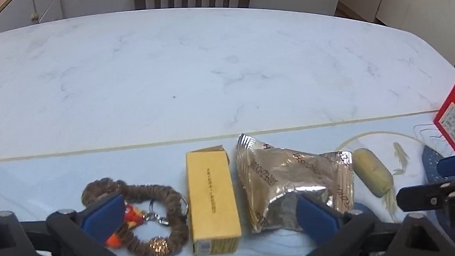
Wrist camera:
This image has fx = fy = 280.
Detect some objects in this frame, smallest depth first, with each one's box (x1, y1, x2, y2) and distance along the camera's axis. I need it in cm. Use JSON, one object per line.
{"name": "yellow box", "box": [186, 147, 241, 255], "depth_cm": 17.0}
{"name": "gold foil packet", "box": [236, 134, 353, 232], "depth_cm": 18.8}
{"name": "yellow-green cylindrical object", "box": [352, 148, 394, 198], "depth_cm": 22.9}

